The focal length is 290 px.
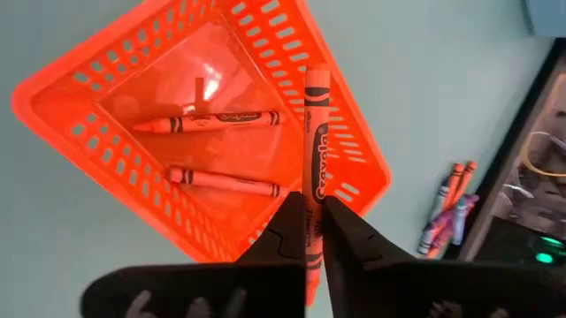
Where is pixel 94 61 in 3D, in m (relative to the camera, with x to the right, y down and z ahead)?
(-0.067, -0.035, 0.099)

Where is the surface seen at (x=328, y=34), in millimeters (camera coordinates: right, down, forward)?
(32, -91, 206)

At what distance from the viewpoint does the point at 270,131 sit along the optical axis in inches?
7.69

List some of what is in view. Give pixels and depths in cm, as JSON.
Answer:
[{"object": "basket", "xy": [88, 132], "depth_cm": 11.7}, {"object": "orange crayon", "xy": [315, 141], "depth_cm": 9.9}]

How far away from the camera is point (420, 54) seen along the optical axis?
10.14 inches

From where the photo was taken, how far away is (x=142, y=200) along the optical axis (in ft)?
0.381

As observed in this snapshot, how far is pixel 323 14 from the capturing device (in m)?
0.200

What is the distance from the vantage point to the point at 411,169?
284mm

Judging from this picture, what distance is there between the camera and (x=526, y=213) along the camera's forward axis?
7.435 ft

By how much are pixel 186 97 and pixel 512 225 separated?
8.830ft

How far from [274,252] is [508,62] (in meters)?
0.402

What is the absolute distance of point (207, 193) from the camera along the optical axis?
0.596ft

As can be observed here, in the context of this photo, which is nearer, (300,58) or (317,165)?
(317,165)

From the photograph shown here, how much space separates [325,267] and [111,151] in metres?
0.101

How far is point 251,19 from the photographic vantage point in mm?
155

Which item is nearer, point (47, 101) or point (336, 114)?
point (47, 101)

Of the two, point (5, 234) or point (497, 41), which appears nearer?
point (5, 234)

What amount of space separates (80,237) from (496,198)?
409 mm
